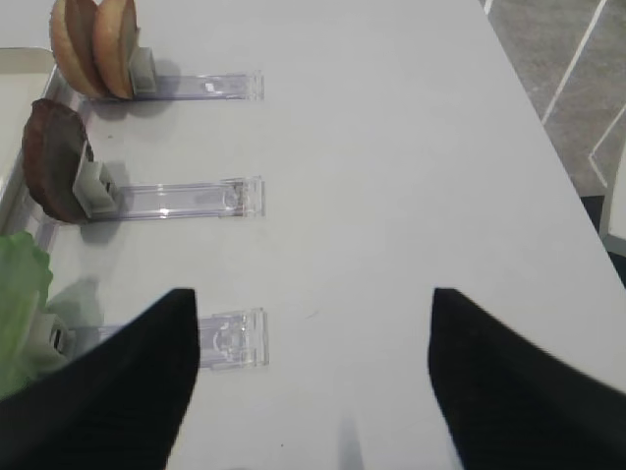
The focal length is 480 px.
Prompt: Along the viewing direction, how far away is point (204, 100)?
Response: 48.2 cm

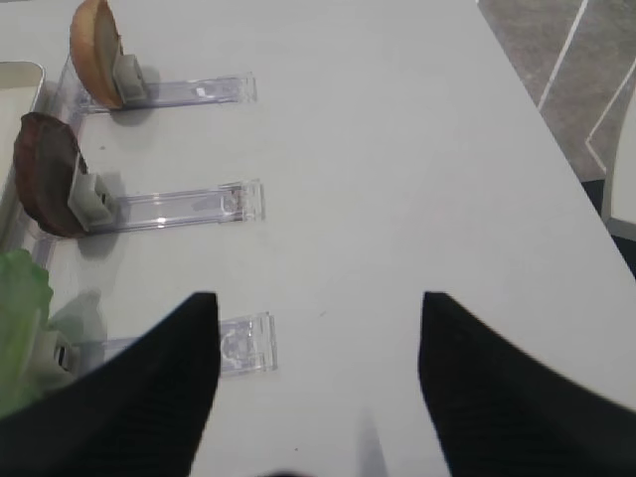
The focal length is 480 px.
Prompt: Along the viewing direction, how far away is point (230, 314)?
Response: 34.7 cm

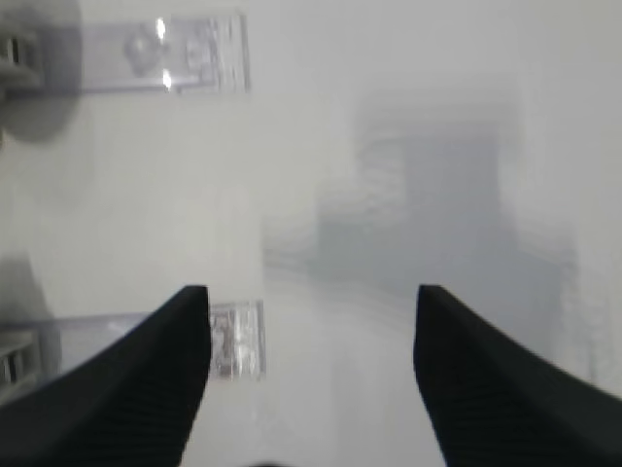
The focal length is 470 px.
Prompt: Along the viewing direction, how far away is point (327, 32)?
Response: 24.7 cm

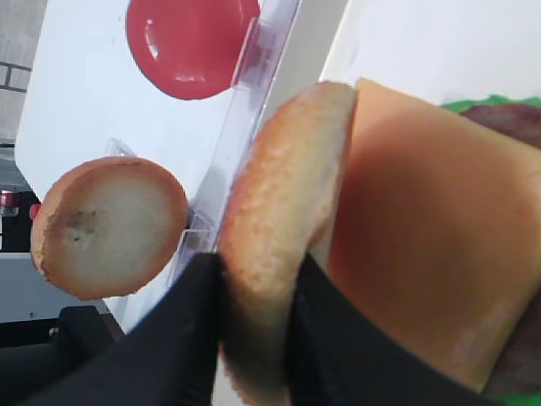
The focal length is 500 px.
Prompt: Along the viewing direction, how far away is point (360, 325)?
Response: 8.6 cm

